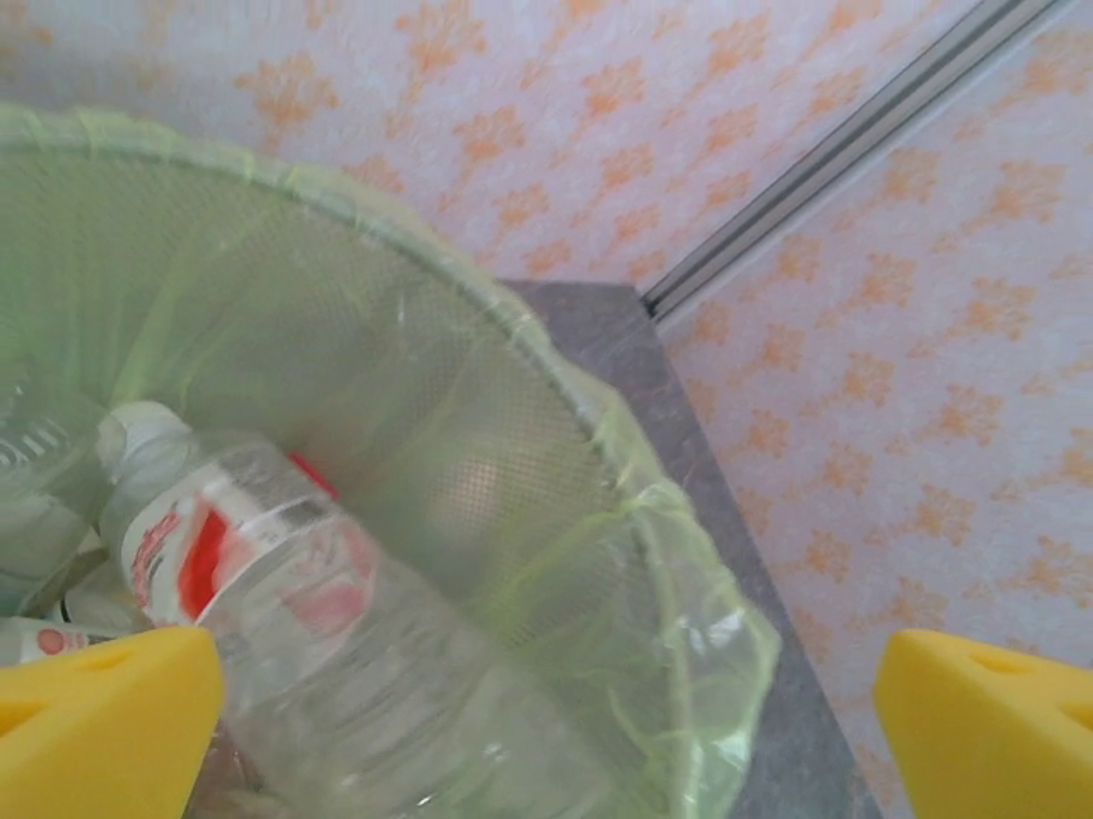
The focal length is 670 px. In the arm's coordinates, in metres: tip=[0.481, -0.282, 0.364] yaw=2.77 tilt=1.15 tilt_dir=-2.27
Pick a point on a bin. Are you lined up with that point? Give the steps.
Bin: at (514, 429)
Going straight down, the gripper lands at: (249, 762)
Gap right in the picture ~ 0.049 m
Gap up in the picture ~ 0.102 m
Picture right, in the arm's axes = (cos(yaw), sin(yaw)) = (cos(2.77), sin(2.77)) = (-0.932, 0.363)
Picture up, in the arm's axes = (-sin(yaw), cos(yaw)) = (-0.363, -0.932)
Move = gap right * picture right + gap up * picture up = 0.049 * (-0.932, 0.363) + 0.102 * (-0.363, -0.932) = (-0.083, -0.077) m
Target = tip + move = (0.481, -0.282) + (-0.083, -0.077) = (0.398, -0.359) m
Distance to move = sqrt((-0.083)**2 + (-0.077)**2) = 0.113 m
Lined up (within 0.02 m)? 0.113 >= 0.02, so no
